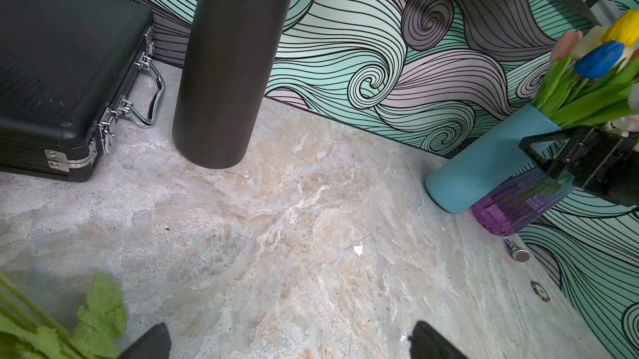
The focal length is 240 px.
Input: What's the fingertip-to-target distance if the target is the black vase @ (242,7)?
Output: 23.3 centimeters
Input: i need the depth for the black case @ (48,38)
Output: 25.8 centimeters
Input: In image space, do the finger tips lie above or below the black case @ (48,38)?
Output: below
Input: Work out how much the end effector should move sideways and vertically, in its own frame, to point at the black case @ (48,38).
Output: left by 25.8 centimeters / up by 11.0 centimeters
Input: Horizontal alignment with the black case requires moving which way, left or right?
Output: left
